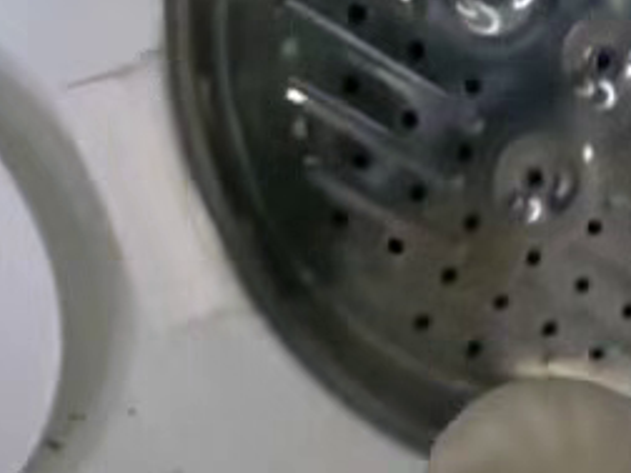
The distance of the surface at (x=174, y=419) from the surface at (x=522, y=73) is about 30.2 centimetres.
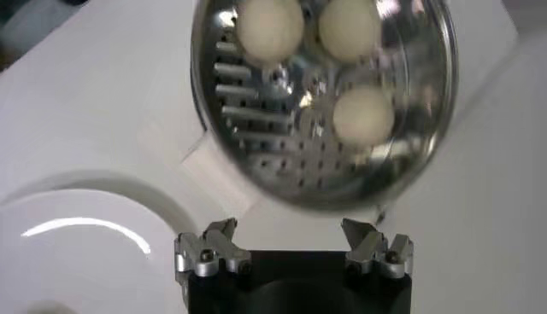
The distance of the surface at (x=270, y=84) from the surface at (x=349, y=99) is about 9.6 centimetres.
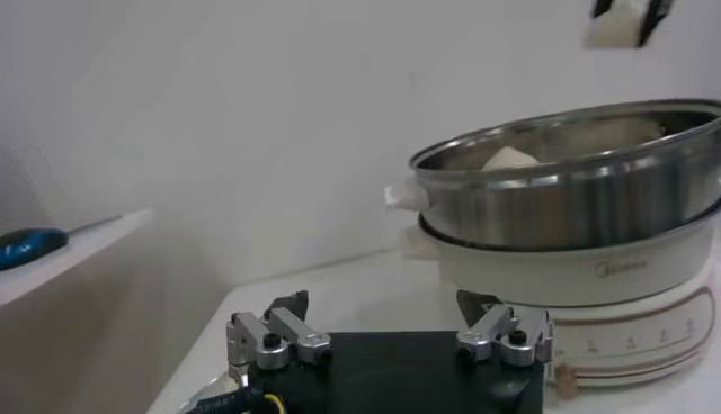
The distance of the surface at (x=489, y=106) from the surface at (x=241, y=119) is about 46.9 centimetres.
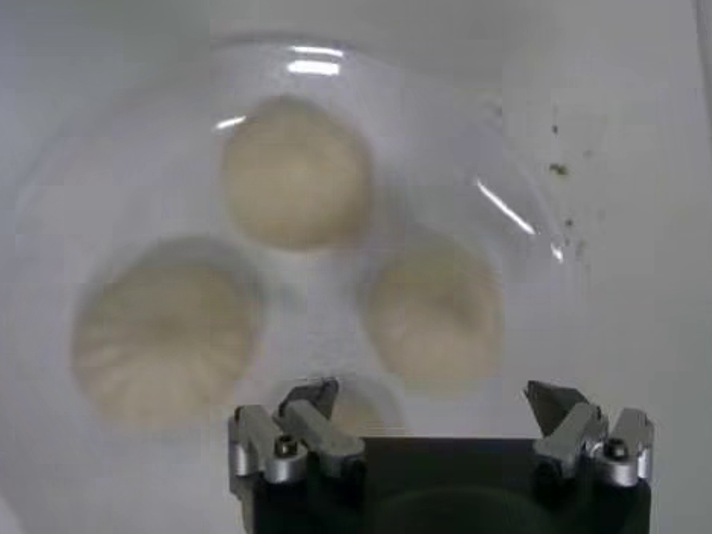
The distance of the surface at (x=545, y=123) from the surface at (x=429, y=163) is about 9.8 centimetres.
